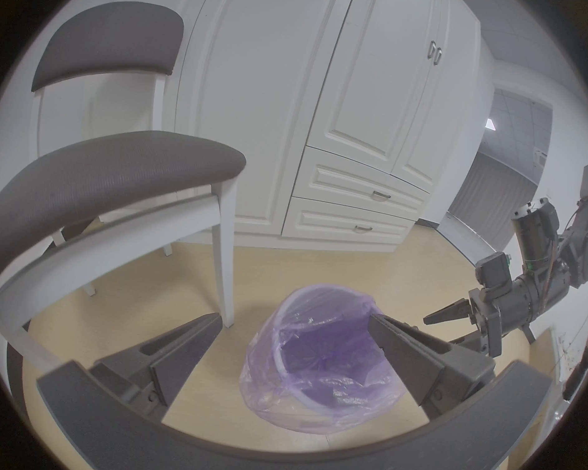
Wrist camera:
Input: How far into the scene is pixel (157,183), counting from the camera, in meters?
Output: 0.098 m
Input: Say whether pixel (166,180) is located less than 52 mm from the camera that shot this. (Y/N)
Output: N
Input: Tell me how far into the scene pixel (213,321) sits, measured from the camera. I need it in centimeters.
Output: 8.1 cm
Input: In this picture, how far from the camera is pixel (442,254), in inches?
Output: 49.2 in
